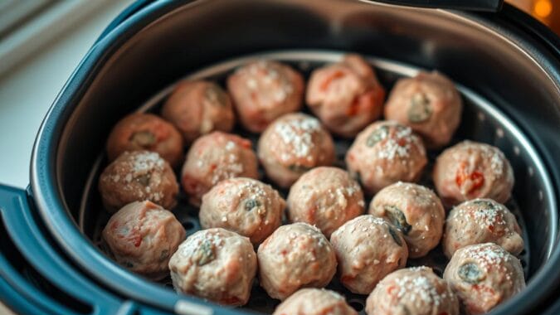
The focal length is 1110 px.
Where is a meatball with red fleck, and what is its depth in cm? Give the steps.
Location: (411, 304)
Edge pixels: (365, 311), (456, 298)
Apparent span = √((456 − 365)² + (311 − 298)²) = 92 px
Actual span ≈ 3.8 cm
Distance from the camera = focal length × actual span ÷ apparent span = 1110 × 3.8 ÷ 92 = 45.8 cm
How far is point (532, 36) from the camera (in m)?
0.511
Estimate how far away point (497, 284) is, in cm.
47.0
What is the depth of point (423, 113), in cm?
55.4
